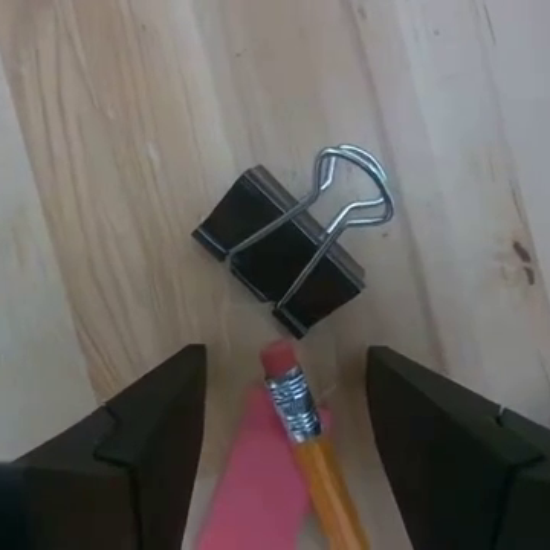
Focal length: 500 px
**Question:** Quick one: is the pink eraser near (242, 474) right or left of the gripper in the frame?
**Answer:** left

**Question:** To reach the pink eraser near (242, 474) in this image, which way should the black clip near (284, 252) go vertically?
**Answer:** down

